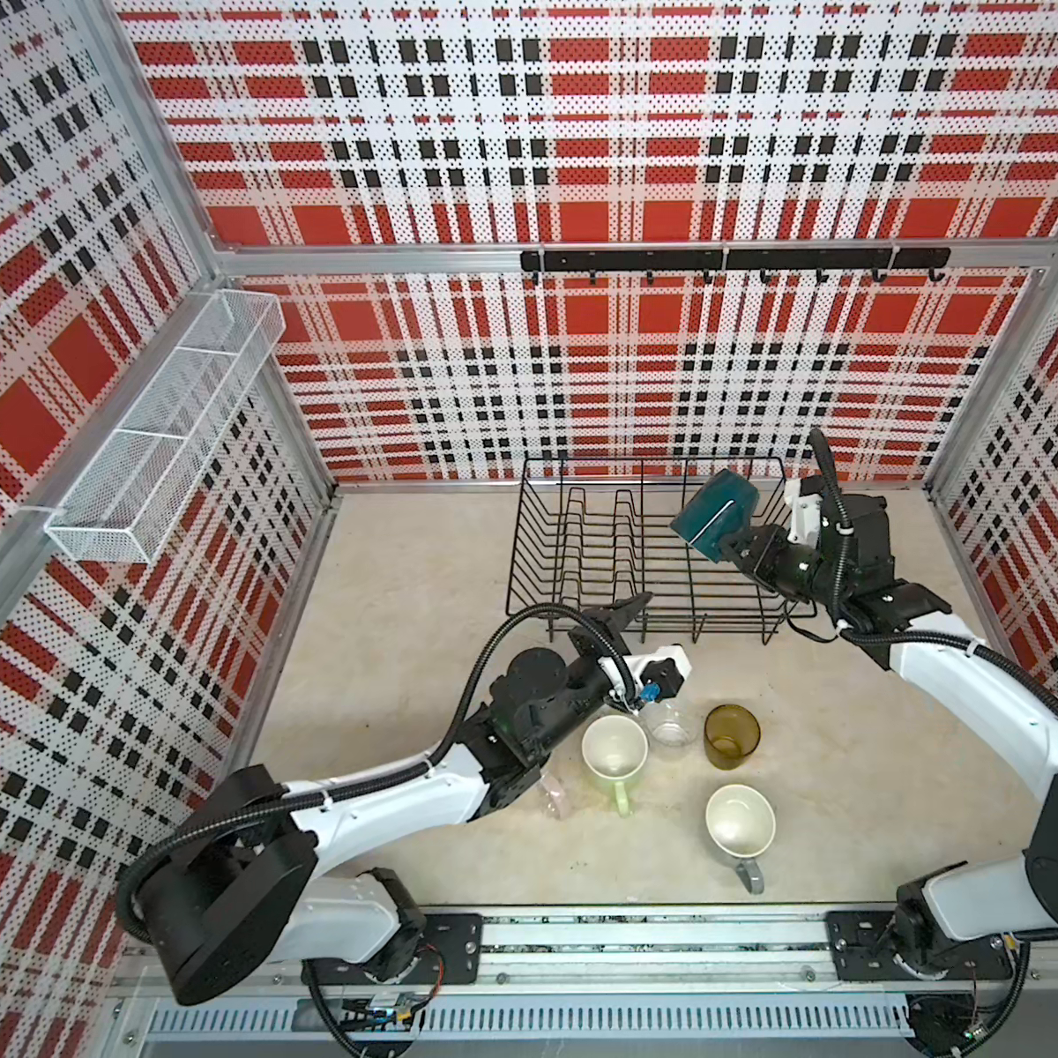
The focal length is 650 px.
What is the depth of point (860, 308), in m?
1.001
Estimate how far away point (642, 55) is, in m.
0.744
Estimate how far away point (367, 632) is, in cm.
103.8
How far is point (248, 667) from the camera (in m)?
1.033
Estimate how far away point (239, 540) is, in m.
1.005
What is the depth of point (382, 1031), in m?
0.722
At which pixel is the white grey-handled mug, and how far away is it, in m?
(741, 821), 0.851 m
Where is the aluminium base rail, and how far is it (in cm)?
(553, 978), 74.6 cm
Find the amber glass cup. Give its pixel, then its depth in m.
(732, 733), 0.901 m
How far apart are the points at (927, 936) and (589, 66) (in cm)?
102.4
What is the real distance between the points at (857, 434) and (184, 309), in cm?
109.2
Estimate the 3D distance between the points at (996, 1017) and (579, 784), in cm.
52.4
